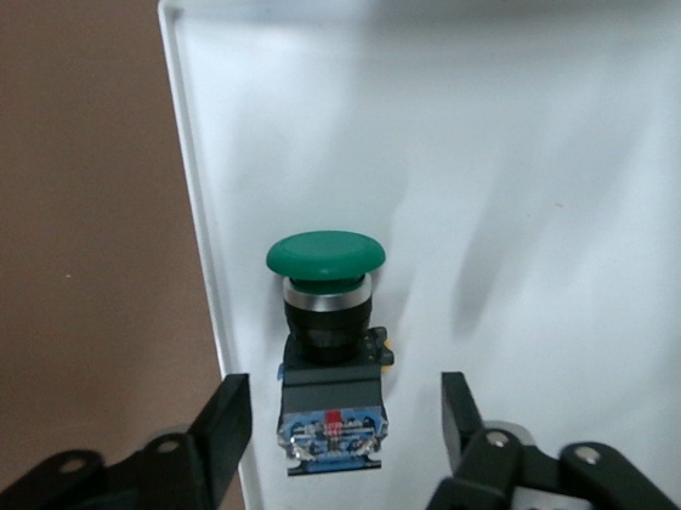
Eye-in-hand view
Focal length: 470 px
Lengthwise, the green cap comes in at around two inches.
